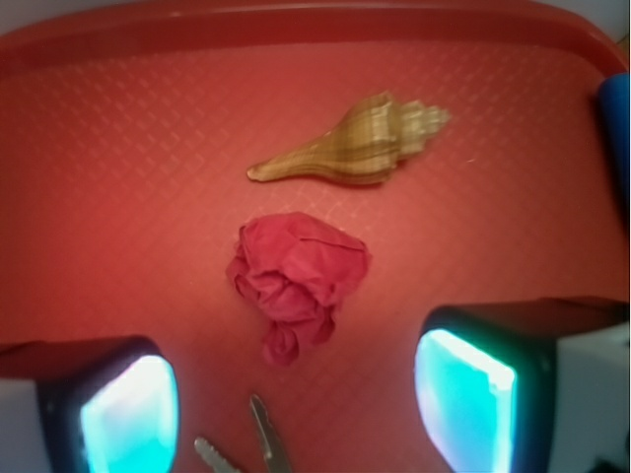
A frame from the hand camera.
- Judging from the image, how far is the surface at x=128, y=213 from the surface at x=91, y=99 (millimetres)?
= 62
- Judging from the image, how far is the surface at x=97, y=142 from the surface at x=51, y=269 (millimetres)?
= 63
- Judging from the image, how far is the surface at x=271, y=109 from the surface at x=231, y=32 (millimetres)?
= 43
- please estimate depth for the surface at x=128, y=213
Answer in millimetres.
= 145
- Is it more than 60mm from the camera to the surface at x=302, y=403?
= yes
